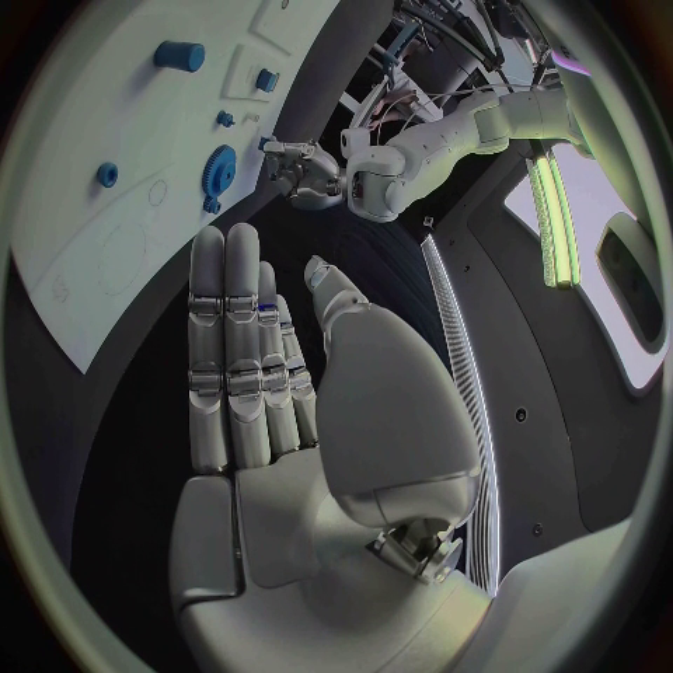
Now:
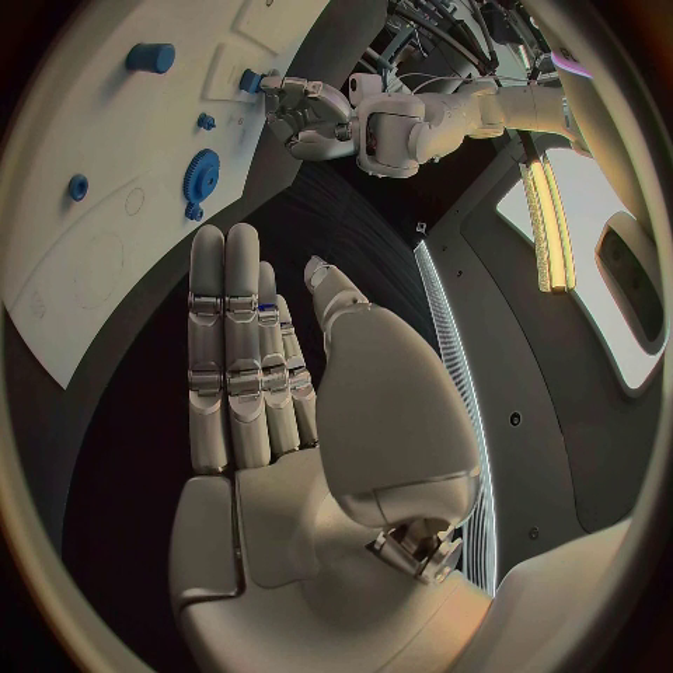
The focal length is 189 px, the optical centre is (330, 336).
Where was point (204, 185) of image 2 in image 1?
[222, 180]
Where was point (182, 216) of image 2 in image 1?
[201, 209]
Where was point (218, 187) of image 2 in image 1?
[234, 181]
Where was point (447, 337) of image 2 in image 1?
[454, 331]
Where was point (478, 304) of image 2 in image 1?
[485, 299]
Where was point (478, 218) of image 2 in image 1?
[486, 212]
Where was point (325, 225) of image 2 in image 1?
[333, 219]
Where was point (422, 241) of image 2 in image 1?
[429, 235]
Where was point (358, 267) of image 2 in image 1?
[365, 260]
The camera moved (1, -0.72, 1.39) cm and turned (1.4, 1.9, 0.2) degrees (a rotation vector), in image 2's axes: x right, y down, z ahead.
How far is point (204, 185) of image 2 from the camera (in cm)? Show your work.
In image 1: (222, 180)
Lens distortion: too large to triangulate
Depth ≈ 17.7 cm
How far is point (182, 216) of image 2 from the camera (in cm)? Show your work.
In image 1: (201, 209)
Lens distortion: too large to triangulate
Depth ≈ 19.1 cm
